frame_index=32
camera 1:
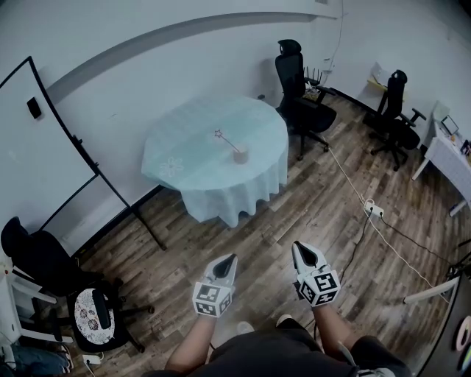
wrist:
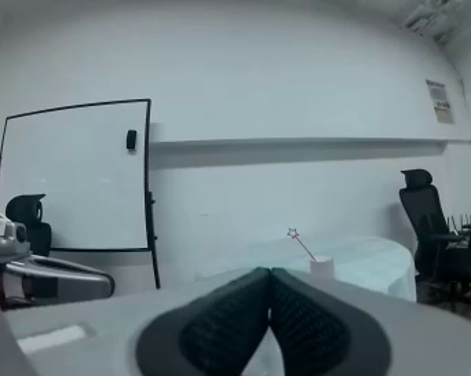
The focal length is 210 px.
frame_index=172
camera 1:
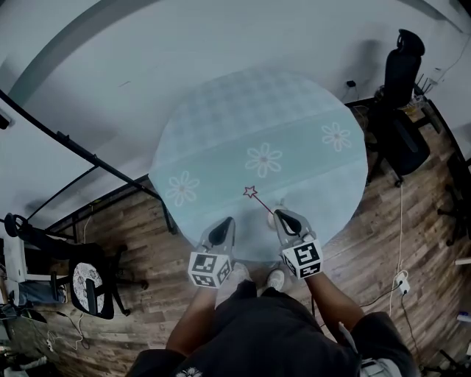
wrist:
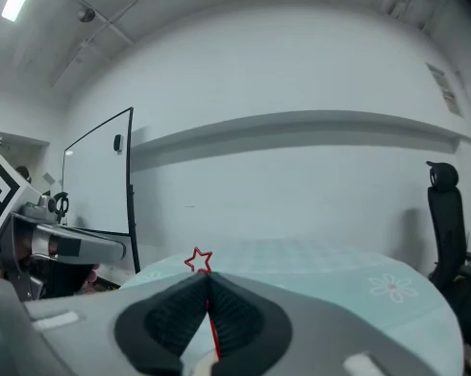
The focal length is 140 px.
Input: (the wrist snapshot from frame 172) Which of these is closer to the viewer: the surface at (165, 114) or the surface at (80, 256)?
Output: The surface at (80, 256)
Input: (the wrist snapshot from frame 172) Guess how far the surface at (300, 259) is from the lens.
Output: 1.9 ft
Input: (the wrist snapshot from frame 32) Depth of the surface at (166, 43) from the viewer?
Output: 4.7 ft
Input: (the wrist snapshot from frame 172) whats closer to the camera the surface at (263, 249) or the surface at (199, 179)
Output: The surface at (263, 249)
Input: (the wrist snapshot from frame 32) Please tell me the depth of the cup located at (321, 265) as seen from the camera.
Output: 2.1 ft
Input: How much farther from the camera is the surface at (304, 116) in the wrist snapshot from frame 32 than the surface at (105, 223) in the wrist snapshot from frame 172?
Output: 2.2 ft
